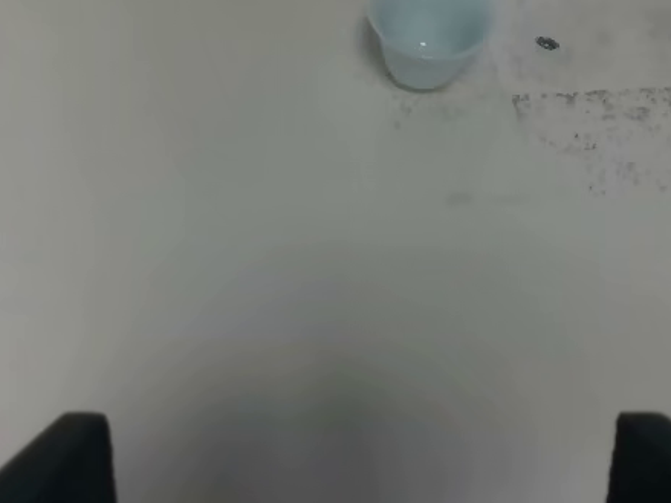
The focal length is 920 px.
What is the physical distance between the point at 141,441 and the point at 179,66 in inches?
6.98

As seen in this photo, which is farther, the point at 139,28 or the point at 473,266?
the point at 139,28

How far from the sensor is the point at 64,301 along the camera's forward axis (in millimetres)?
360

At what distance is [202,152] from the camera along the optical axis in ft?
1.312

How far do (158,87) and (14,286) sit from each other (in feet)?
0.368

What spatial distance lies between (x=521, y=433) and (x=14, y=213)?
21.8 cm

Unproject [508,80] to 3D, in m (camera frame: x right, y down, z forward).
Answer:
(0.080, -0.080, 0.429)

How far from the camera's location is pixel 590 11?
454 mm

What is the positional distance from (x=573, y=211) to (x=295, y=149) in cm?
12.2

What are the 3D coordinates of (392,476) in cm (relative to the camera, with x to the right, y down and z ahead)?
(2.0, 7.9, 33.2)

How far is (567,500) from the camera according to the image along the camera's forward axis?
332 mm

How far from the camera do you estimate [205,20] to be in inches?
17.33

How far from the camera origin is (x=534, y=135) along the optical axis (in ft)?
1.355

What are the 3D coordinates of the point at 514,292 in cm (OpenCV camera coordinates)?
(7.2, 1.7, 37.2)

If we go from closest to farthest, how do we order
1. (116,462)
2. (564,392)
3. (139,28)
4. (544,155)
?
(116,462) < (564,392) < (544,155) < (139,28)

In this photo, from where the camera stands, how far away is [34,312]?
35.7 centimetres

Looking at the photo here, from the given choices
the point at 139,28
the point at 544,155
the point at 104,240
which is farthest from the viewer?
the point at 139,28

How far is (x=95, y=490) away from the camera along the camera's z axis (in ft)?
0.369

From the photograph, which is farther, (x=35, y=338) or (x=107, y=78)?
(x=107, y=78)

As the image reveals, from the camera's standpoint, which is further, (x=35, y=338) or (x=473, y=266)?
(x=473, y=266)

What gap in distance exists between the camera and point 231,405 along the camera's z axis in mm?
342

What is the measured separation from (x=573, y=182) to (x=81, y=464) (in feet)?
1.072

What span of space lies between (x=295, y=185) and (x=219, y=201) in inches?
1.30
